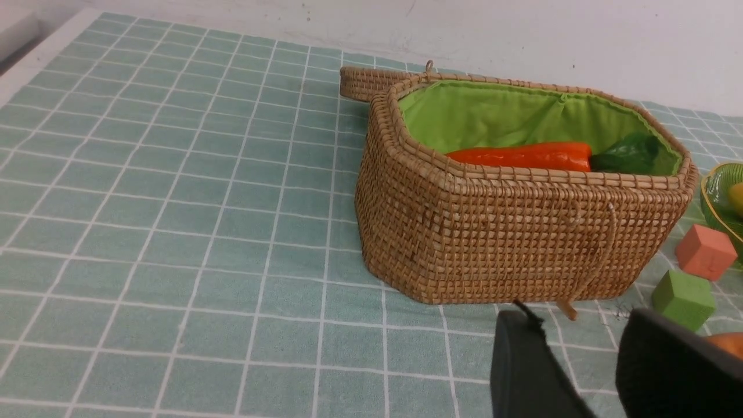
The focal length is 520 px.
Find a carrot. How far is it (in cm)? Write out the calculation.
Position in the image: (550, 155)
Endpoints: (462, 149), (590, 157)
Span in pixels = √((590 − 462)² + (157 − 149)²) = 128 px
Physical span ≈ 11.4 cm
Distance from the camera = focal length × physical span / span in pixels = 520 × 11.4 / 128 = 46.3 cm
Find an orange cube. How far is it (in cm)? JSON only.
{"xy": [705, 251], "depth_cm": 49.2}
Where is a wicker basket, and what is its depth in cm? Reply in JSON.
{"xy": [483, 234], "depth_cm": 38.1}
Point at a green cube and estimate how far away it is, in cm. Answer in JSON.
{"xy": [682, 294], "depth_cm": 43.8}
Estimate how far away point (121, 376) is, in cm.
33.2
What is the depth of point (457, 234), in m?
0.377
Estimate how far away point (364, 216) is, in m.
0.453
